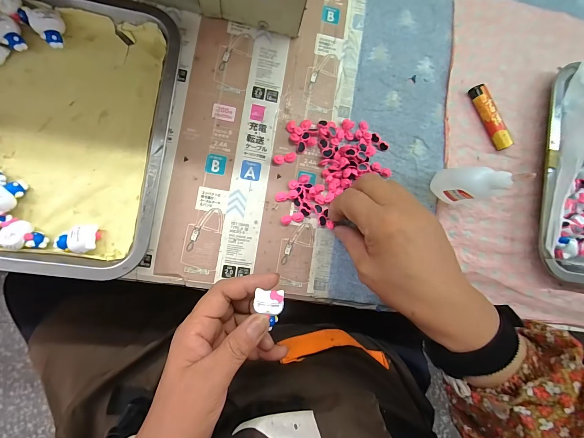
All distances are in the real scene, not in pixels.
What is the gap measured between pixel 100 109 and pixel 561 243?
0.511m

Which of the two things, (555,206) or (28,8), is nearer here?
(28,8)

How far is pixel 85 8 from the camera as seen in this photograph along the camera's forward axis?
11.17 inches

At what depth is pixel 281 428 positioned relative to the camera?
0.732ft

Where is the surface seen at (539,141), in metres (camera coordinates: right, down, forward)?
(0.301, -0.094, 0.354)

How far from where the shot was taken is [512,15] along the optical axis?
14.15 inches

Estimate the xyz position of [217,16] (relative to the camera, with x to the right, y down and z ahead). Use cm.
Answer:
(-7.7, -21.1, 30.4)

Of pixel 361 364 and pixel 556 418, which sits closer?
pixel 556 418

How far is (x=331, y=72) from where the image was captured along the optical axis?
0.325 m

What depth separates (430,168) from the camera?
0.333 m

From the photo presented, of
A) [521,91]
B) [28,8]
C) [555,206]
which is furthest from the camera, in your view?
[521,91]

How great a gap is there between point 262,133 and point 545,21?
385 mm

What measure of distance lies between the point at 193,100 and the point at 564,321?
1.646ft

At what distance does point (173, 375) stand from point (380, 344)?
27.6 centimetres

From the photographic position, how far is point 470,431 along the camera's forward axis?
0.775 ft

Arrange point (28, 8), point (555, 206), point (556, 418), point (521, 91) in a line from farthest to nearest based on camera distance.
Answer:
point (521, 91)
point (555, 206)
point (28, 8)
point (556, 418)

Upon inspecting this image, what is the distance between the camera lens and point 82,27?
0.285 metres

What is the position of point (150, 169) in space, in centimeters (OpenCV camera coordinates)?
(-13.2, -4.6, 27.1)

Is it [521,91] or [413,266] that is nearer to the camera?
[413,266]

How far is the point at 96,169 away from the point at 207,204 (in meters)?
0.109

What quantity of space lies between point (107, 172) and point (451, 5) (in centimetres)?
43.3

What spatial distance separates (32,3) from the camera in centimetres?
27.2

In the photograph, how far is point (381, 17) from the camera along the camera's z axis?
1.104 ft
